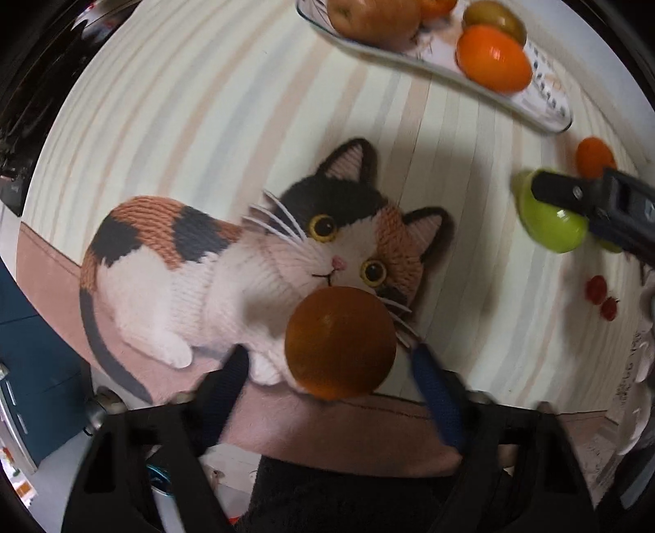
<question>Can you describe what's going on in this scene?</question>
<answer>A gripper with two dark fingers is positioned around a round orange object above a striped surface decorated with a calico cat. A patterned dish of fruit sits near the top, and another black gripper reaches in from the right near a green fruit. Small red items lie close by, and part of a room is visible around the edges.</answer>
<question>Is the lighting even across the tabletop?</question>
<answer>No, the striped surface is bright in places, while soft shadows fall across other parts of it.</answer>
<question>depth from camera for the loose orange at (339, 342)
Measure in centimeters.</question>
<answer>9.5</answer>
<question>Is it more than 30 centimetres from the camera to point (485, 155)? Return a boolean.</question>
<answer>False</answer>
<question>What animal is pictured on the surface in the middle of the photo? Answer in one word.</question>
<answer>Cat</answer>
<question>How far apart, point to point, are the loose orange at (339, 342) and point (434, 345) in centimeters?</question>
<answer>8.3</answer>
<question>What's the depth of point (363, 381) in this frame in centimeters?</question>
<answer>9.9</answer>
